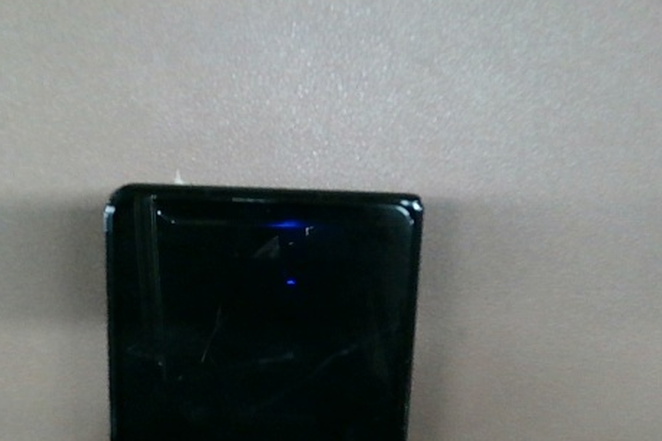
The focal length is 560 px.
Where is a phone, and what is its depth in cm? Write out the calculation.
Position in the image: (263, 304)
Endpoints: (111, 407), (407, 407)
Apparent span = 407 - 111 = 296 px
True span: about 6.9 cm
Distance = focal length * true span / apparent span = 560 * 6.9 / 296 = 13.1 cm
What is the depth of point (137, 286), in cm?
12.4
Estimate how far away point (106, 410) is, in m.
0.14
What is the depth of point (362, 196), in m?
0.12
